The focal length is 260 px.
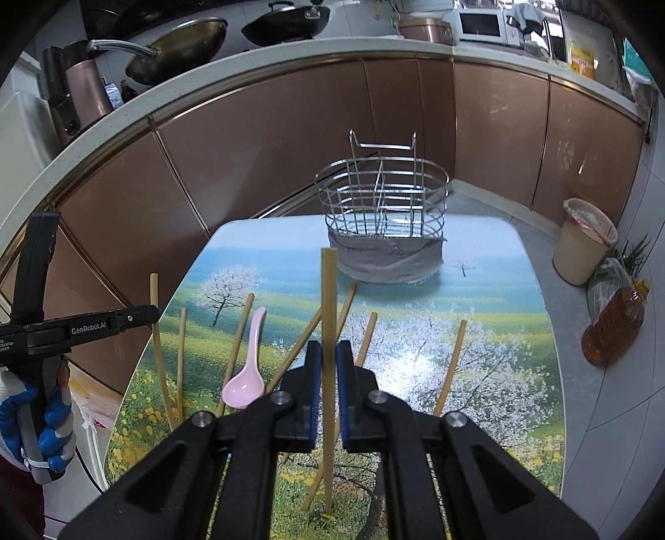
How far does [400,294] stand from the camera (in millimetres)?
319

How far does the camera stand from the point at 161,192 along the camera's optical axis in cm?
40.4

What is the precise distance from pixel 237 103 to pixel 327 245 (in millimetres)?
357

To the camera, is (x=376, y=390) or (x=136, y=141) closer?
(x=376, y=390)

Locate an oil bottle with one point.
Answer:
[615,324]

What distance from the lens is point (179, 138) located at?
1.219 feet

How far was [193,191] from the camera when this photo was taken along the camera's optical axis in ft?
1.479

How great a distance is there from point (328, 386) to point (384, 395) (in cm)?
4.6

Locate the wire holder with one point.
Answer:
(382, 195)

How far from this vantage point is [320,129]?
1.858 ft

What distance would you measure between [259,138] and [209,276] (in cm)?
31.7

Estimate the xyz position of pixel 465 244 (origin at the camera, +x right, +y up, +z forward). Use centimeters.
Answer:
(21.0, 5.5, 35.2)

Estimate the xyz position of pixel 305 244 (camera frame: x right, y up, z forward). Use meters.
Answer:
(-0.039, 0.060, 0.422)

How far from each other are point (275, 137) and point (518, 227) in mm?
1123

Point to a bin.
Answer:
[582, 245]

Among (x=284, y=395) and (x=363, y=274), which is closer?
(x=284, y=395)

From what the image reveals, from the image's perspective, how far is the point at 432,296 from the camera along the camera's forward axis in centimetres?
30.7

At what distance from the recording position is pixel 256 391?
0.812ft

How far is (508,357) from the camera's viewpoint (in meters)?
0.228

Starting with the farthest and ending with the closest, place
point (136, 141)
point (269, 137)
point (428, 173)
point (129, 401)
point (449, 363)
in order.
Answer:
point (428, 173) > point (269, 137) > point (136, 141) > point (129, 401) > point (449, 363)

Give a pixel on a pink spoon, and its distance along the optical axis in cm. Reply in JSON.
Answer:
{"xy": [247, 374], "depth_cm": 27.0}
